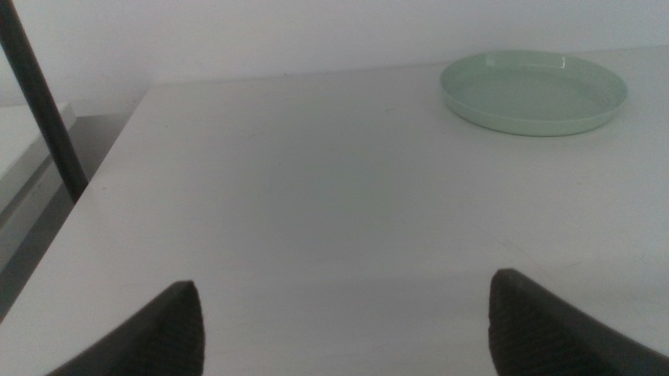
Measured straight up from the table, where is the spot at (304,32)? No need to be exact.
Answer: 6 cm
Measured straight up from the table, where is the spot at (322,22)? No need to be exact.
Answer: 7 cm
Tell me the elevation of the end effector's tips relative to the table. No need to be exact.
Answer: 13 cm
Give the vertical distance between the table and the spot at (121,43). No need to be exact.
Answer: 6 cm
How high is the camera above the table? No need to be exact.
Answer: 22 cm
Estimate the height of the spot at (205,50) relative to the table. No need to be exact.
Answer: 4 cm
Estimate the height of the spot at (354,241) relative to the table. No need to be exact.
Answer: 0 cm
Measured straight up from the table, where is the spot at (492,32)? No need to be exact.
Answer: 4 cm
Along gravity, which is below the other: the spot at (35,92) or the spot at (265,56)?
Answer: the spot at (265,56)
